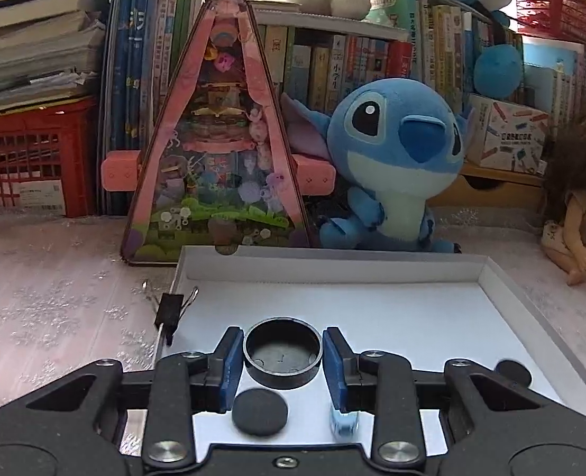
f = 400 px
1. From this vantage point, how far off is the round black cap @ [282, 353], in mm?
Close to 157 mm.
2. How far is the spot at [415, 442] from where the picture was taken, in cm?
6.1 cm.
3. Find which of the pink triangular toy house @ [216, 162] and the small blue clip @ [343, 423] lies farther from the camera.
The pink triangular toy house is further away.
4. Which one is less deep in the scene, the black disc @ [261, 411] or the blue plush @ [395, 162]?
Going with the black disc.
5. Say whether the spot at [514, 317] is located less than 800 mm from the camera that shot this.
yes
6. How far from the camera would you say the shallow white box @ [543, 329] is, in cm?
It's about 28.0 cm away.
